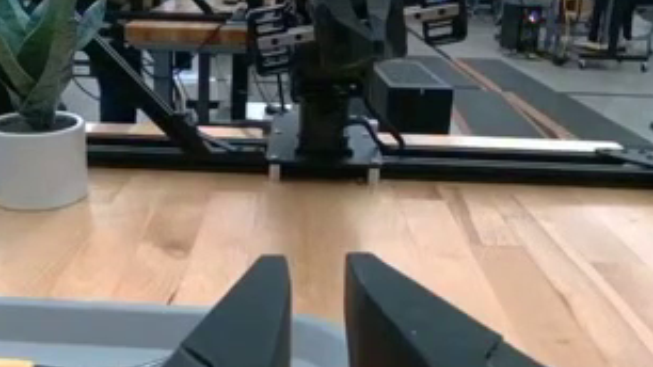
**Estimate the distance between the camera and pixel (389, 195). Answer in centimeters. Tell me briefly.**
73 centimeters from the camera.

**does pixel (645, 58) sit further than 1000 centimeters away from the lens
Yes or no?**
no

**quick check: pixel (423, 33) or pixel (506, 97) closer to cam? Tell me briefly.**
Pixel (423, 33), by the look of it.

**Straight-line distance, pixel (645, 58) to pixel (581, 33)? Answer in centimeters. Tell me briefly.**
approx 48 centimeters

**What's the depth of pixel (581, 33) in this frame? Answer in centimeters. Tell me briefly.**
Depth: 520 centimeters.

